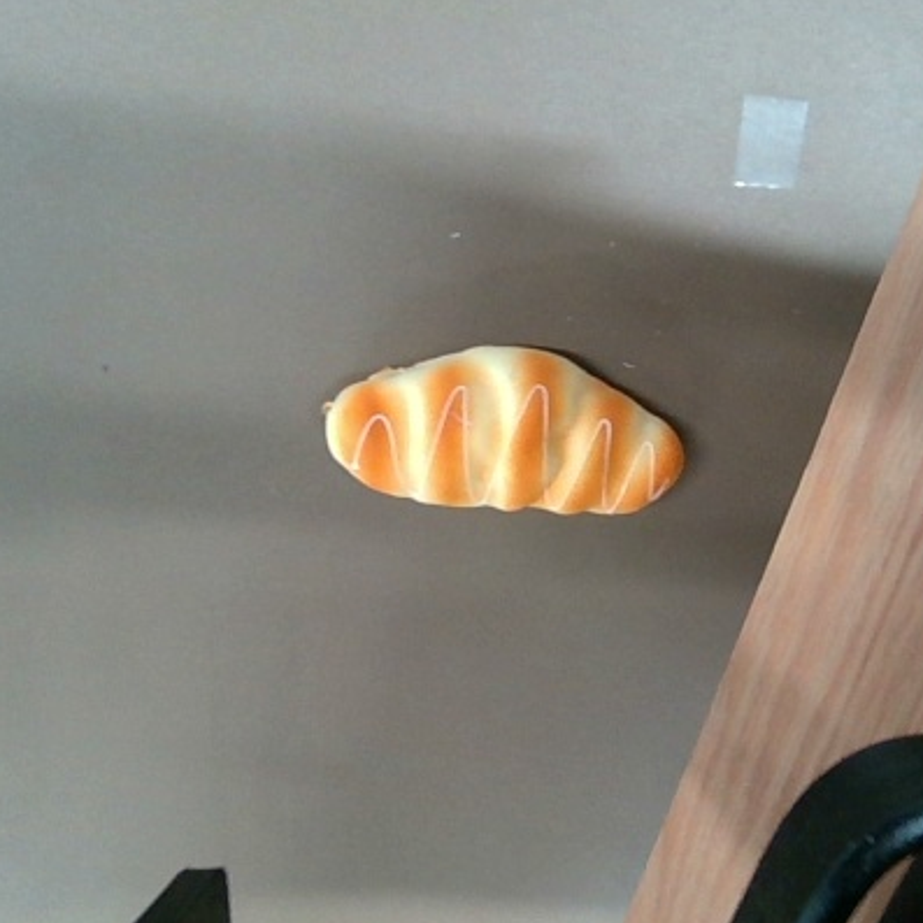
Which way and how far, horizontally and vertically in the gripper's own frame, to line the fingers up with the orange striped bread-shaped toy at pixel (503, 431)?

Left 0.2in, up 2.6in.

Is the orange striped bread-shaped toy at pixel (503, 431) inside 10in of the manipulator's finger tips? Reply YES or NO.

YES.

